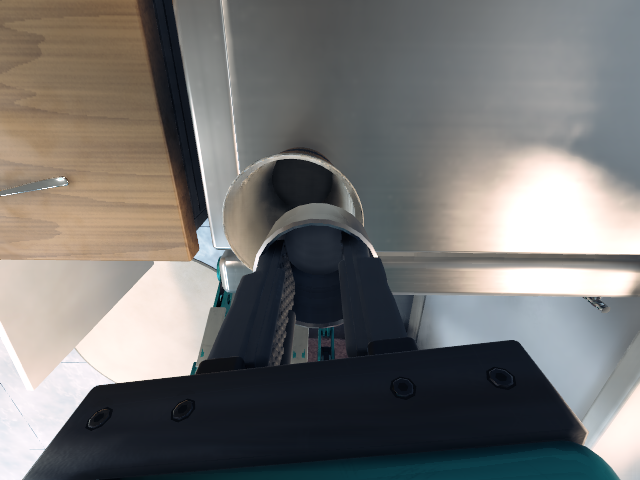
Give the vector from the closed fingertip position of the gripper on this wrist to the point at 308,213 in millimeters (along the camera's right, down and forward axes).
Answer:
(-4, -22, -17)

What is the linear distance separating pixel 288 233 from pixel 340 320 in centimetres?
5.5

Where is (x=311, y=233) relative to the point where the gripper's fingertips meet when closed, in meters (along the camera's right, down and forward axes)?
(-0.003, -0.013, 0.016)

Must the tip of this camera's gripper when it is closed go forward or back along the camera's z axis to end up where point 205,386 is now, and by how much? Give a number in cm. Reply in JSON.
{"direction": "back", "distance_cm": 8.9}

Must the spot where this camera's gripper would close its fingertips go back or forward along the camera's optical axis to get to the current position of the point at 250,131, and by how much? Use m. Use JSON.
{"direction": "forward", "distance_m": 0.120}

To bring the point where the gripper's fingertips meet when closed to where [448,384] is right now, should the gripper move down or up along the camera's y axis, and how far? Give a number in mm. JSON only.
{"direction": "down", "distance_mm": 17}

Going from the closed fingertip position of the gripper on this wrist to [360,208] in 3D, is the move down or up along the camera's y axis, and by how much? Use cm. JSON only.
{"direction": "up", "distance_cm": 2.9}

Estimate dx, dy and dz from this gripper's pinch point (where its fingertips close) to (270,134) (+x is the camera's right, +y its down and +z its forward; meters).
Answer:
(-0.043, -0.106, 0.121)

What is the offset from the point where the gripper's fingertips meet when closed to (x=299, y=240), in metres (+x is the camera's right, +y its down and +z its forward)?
(-0.010, -0.009, 0.018)

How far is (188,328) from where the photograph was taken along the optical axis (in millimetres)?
1486

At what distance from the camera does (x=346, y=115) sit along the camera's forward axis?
26.7 centimetres

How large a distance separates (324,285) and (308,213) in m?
0.056

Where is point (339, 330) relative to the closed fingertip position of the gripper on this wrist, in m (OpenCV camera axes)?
(0.098, 0.440, 1.344)

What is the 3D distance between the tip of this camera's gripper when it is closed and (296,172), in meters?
0.152

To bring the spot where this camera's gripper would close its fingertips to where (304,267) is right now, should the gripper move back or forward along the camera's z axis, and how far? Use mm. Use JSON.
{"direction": "forward", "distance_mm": 26}

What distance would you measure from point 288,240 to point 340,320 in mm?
53

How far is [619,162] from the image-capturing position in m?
0.285

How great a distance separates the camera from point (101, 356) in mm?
1573

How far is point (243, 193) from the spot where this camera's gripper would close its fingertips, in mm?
88

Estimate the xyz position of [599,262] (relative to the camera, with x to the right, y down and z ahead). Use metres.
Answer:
(0.320, 0.026, 0.345)
